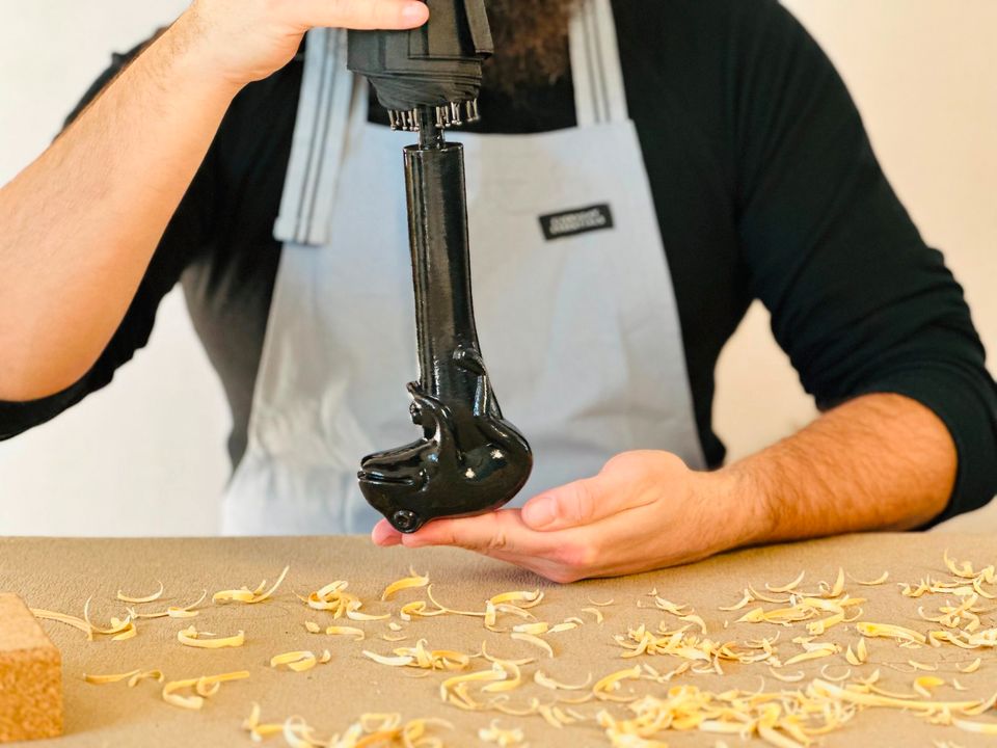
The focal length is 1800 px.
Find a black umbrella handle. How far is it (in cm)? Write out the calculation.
Position in the image: (449, 372)
Edge pixels: (439, 138), (449, 515)
Apparent size = √((449 − 439)² + (515 − 138)²) = 377 px
Physical size ≈ 17.4 cm
Depth = focal length × physical size / apparent size = 1800 × 17.4 / 377 = 83.1 cm
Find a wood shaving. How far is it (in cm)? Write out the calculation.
Position in the image: (423, 658)
Edge pixels: (364, 655), (469, 660)
Apparent size = √((469 − 364)² + (660 − 655)²) = 105 px
Physical size ≈ 4.6 cm
Depth = focal length × physical size / apparent size = 1800 × 4.6 / 105 = 78.9 cm
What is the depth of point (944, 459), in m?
1.08
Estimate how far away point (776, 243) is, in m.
1.20
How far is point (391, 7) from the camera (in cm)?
80.1
